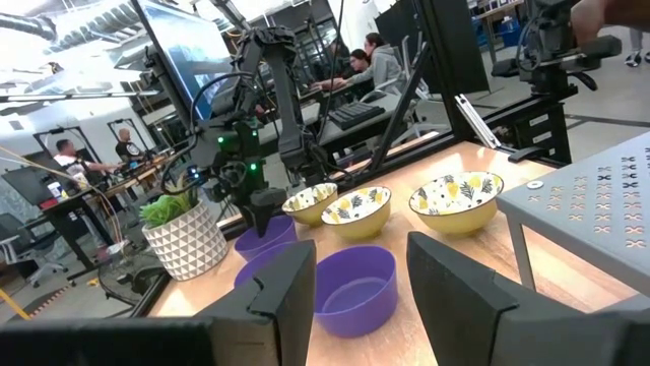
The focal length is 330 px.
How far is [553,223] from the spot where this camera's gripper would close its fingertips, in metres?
0.146

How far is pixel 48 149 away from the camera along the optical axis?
4.131 metres

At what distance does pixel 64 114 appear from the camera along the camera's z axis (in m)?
4.451

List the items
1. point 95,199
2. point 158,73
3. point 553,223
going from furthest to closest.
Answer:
point 95,199
point 158,73
point 553,223

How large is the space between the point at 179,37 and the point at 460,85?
95.6 cm

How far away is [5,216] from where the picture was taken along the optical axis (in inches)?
142.49

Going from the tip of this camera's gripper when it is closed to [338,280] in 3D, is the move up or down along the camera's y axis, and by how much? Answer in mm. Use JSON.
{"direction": "down", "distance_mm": 104}

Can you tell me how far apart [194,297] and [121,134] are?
497.0 centimetres

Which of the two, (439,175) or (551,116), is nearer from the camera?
(439,175)

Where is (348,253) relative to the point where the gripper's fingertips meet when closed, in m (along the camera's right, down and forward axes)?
(0.018, 0.069, 0.322)

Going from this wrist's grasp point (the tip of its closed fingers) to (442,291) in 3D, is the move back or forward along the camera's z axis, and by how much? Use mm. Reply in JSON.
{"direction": "back", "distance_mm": 31}

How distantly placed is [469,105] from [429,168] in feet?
0.568

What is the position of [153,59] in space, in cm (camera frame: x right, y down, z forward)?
(-55.1, -40.2, 103.4)

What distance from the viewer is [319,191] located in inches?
27.97

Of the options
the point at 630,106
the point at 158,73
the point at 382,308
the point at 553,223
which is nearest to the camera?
the point at 553,223

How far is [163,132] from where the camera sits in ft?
15.822

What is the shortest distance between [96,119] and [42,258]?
1917 millimetres

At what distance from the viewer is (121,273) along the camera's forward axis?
7.490 feet

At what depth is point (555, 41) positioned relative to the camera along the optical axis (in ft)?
2.251

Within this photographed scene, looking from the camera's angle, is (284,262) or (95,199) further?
(95,199)

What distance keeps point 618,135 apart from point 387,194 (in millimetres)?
2304

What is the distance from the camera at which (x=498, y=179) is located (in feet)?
1.431

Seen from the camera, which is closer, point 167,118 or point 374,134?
point 374,134

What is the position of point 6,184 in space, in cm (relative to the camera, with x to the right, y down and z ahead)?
(-350.7, -2.0, 355.7)

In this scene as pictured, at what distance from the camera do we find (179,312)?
55.3 centimetres

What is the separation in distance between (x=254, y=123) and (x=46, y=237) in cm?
461.7

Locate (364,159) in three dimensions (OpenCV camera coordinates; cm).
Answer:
(10.5, -7.9, 95.3)
